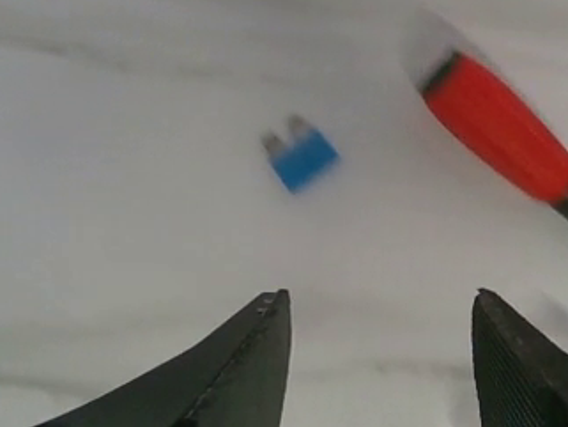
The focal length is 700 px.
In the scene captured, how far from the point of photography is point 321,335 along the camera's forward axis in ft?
0.72

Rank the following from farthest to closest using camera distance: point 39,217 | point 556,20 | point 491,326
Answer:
point 556,20 > point 39,217 > point 491,326

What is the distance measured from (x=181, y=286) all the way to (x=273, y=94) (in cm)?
6.5

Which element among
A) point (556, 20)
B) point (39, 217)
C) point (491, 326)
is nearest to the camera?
point (491, 326)

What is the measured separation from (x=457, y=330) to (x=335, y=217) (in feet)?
0.18

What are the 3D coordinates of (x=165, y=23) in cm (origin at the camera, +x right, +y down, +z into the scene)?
(-3.5, -5.7, 21.4)

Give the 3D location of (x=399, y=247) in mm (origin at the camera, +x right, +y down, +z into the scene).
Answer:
(38, 11, 224)

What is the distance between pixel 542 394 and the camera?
0.09 metres

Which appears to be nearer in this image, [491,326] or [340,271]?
[491,326]

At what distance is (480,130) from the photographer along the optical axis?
0.687 ft

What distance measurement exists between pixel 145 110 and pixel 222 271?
53 mm

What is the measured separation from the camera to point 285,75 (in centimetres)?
22.0

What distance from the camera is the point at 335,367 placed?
220 mm

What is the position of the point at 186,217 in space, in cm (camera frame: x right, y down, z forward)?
(-2.9, 0.1, 21.4)

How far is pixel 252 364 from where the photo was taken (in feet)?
0.36

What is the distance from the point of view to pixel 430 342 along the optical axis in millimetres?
225

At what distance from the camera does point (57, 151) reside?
209mm

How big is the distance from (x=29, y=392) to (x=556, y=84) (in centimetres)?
19.5

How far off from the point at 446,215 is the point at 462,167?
17 millimetres

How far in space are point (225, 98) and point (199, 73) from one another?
11 millimetres

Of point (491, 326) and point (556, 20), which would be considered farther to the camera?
point (556, 20)

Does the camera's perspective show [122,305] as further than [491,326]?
Yes

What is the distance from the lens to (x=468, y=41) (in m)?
0.23
